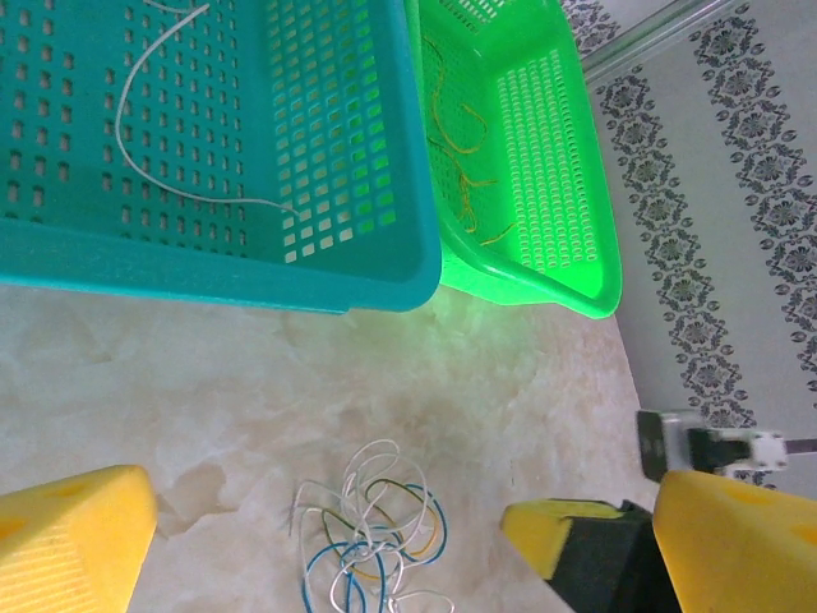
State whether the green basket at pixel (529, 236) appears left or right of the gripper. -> right
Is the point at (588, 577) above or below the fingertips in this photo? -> below
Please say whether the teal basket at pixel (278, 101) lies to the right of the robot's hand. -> no
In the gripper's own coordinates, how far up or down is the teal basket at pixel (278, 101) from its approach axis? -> 5.2 cm up
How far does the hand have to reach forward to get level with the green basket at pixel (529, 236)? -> around 40.7 cm
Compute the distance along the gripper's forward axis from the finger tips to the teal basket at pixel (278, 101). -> around 26.8 cm
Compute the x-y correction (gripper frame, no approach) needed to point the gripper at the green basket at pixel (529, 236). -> 12.3 cm right, then 8.0 cm down
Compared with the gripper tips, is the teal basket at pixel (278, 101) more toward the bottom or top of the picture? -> top
